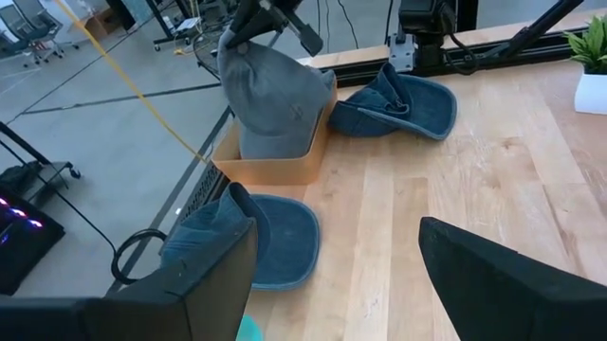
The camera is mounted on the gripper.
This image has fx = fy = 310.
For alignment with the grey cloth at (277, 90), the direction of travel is left.
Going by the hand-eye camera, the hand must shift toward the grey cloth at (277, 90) up.
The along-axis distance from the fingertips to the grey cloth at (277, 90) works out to 16.4 inches.
